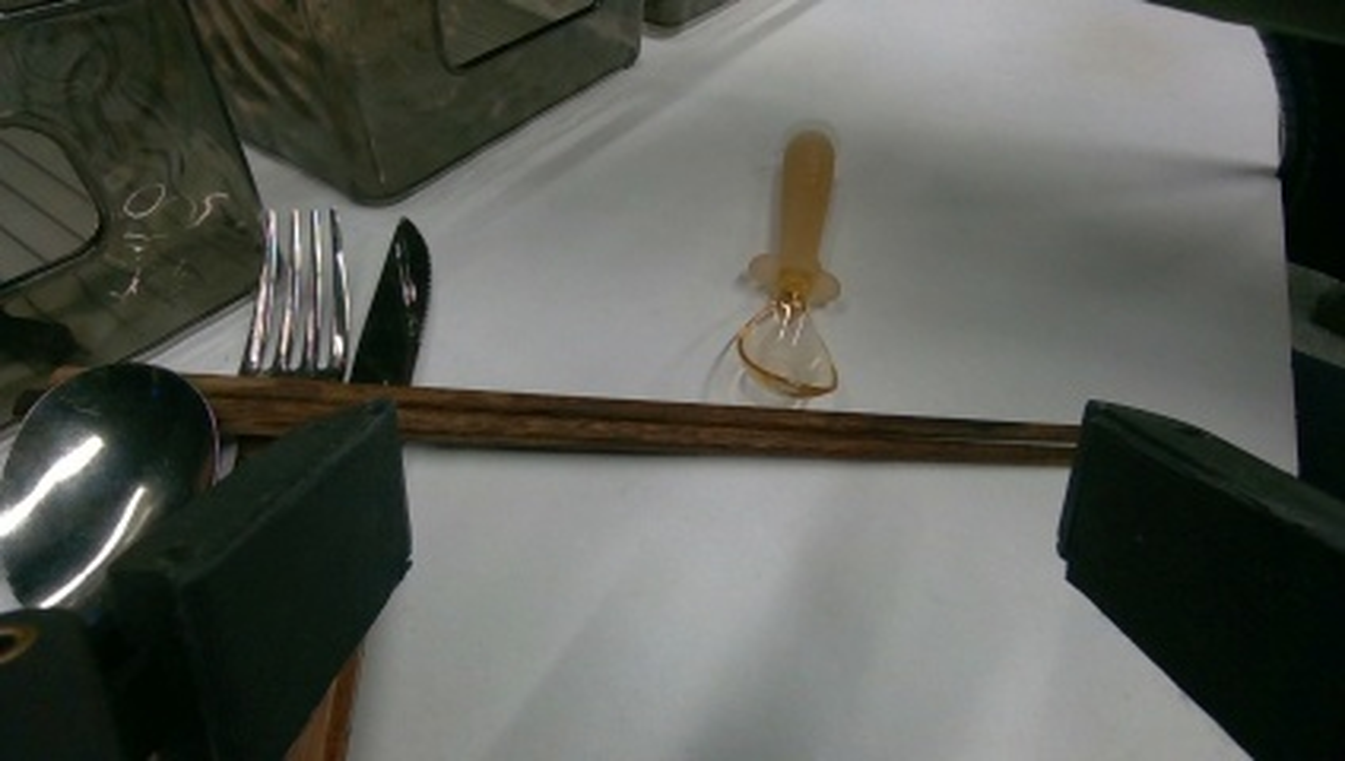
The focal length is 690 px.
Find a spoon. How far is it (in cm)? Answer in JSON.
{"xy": [115, 451], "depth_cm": 13.0}
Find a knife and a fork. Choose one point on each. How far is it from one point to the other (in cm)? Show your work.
Knife: at (394, 325), depth ≈ 17.9 cm
Fork: at (299, 315), depth ≈ 17.6 cm
Difference across the image ≈ 2.4 cm
Depth difference = 17.9 − 17.6 = 0.3 cm
Distance = √(difference across the image² + depth difference²) = √(2.4² + 0.3²) = 2.4 cm
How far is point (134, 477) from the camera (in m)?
0.13
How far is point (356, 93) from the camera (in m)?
0.19
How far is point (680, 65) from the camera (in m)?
0.30
